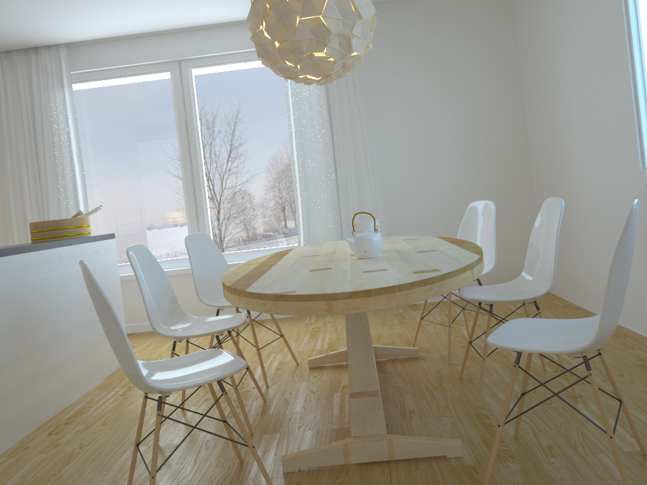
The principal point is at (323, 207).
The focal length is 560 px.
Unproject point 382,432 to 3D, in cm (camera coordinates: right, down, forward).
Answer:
(23, 86, 213)

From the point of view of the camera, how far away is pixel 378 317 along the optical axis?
15.3ft

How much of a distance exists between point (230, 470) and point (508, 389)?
3.65 feet

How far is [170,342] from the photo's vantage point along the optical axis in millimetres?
4583

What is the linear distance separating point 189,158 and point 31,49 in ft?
5.72

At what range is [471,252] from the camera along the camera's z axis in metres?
2.29

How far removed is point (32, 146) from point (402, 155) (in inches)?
133

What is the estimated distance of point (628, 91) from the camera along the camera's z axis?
3076mm

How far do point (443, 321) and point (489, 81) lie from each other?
2204mm

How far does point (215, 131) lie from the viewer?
5.21 meters

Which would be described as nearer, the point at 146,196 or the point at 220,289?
the point at 220,289

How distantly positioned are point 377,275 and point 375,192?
3077 millimetres

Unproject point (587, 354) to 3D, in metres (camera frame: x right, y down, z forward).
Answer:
(1.46, 0.82, 3.09)

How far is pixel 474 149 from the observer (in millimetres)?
5007

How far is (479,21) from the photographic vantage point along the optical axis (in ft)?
16.4

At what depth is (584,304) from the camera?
414 cm

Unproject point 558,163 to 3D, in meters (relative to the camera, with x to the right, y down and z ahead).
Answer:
(1.82, -0.34, 4.33)

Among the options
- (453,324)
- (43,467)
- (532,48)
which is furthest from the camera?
(532,48)

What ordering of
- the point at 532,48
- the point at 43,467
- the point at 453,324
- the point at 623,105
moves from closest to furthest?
the point at 43,467
the point at 623,105
the point at 453,324
the point at 532,48

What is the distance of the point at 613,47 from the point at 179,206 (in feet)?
12.3

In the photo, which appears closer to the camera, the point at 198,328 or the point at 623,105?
the point at 198,328

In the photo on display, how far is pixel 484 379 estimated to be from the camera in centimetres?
288

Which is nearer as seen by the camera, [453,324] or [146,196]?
[453,324]
